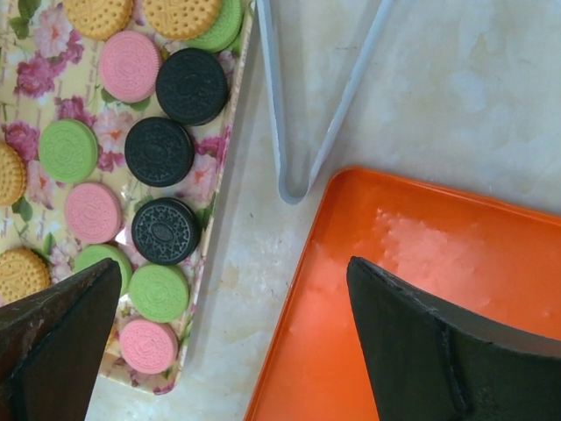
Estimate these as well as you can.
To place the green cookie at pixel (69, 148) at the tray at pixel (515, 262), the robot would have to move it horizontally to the right in the image.
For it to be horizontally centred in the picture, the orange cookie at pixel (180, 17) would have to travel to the right.
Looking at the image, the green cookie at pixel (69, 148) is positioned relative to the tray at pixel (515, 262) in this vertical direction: up.
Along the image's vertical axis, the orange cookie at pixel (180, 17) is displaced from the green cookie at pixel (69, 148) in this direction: up.
